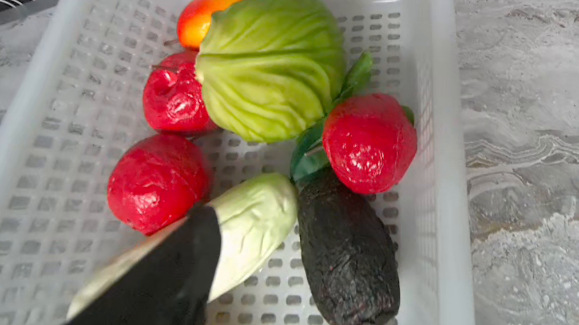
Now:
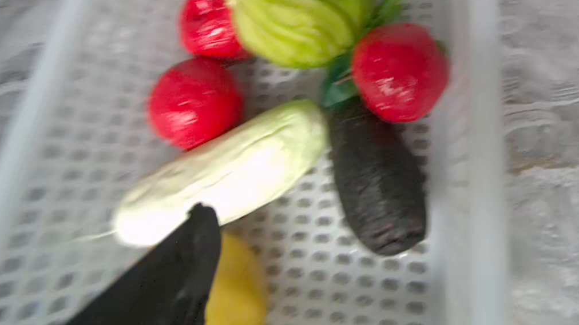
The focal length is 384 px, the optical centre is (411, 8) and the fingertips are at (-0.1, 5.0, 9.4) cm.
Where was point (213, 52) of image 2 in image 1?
[179, 126]
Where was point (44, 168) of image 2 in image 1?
out of view
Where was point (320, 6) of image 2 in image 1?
[291, 83]
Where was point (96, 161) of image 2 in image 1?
[49, 252]
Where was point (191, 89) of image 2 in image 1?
[155, 169]
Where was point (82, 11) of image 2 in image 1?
[41, 90]
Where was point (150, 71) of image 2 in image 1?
[109, 147]
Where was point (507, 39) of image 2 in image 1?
[470, 103]
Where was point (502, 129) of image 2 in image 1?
[468, 197]
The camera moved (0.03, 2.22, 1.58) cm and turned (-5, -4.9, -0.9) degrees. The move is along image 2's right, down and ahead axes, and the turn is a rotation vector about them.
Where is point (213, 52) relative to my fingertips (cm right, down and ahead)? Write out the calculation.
In image 1: (179, 126)
Lens distortion: small, but non-square pixels can throw off triangulation
Depth by eye ≈ 27.4 cm
Right of the camera ≈ -14.1 cm
Down from the camera ≈ 2.9 cm
Offset = (right, down, depth) - fingertips = (-14.1, 2.9, 27.4) - (-0.1, 5.0, 9.4) = (-14.0, -2.1, 18.0) cm
Between the fingers? no
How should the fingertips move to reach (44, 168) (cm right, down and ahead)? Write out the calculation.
In image 1: out of view, so can't triangulate
Depth by eye ≈ 21.5 cm
Right of the camera ≈ -20.5 cm
Down from the camera ≈ 8.4 cm
Offset = (right, down, depth) - fingertips = (-20.5, 8.4, 21.5) - (-0.1, 5.0, 9.4) = (-20.4, 3.4, 12.1) cm
Between the fingers? no
